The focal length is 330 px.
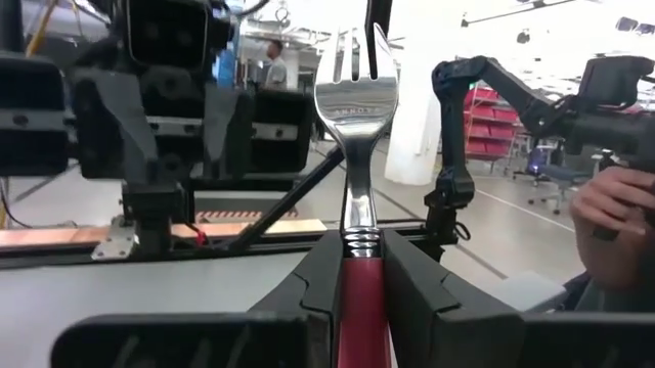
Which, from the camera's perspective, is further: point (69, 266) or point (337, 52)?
point (69, 266)

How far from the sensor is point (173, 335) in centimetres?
3.5

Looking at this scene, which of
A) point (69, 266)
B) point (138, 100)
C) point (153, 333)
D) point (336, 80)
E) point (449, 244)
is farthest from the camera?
point (449, 244)

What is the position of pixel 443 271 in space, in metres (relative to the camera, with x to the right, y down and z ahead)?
(0.026, 0.019, 0.075)

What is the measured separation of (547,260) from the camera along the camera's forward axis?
2822 millimetres

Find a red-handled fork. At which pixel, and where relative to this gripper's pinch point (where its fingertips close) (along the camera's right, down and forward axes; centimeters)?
(357,113), offset (-0.2, -4.2, -0.6)

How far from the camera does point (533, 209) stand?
429.6cm

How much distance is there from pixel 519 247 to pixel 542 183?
2.291 meters

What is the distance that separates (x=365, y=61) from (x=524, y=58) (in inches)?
209.60

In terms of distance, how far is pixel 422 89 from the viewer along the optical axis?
409.4 centimetres

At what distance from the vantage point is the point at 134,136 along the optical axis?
14.4 cm

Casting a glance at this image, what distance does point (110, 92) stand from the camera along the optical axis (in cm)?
16.2

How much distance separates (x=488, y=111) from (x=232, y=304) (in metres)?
5.297

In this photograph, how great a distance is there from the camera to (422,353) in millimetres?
67

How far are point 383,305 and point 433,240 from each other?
2.345ft

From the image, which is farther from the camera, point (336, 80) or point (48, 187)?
point (48, 187)

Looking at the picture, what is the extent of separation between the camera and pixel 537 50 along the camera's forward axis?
435.9 centimetres

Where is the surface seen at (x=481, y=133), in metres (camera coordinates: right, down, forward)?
(2.306, -0.818, 5.035)
